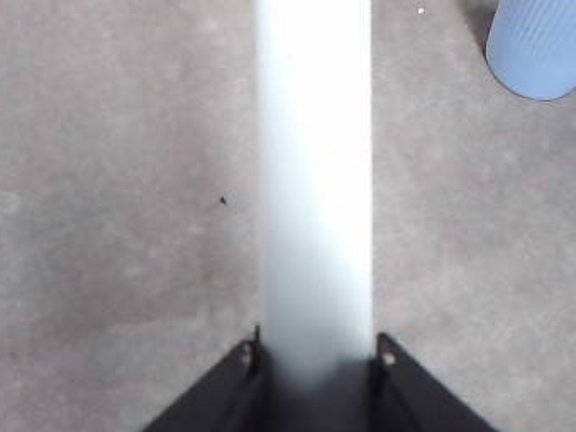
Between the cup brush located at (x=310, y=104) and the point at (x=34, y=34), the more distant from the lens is the point at (x=34, y=34).
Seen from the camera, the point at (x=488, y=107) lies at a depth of 42.3 cm.
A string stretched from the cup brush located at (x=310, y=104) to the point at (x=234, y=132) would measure 28.5 cm.
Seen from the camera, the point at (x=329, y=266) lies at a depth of 11.5 cm.
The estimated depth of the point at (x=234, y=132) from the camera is 39.6 cm.
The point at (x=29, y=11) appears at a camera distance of 41.6 cm.
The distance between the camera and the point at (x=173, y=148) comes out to 38.8 cm.
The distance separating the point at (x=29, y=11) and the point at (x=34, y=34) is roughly 1.6 cm.
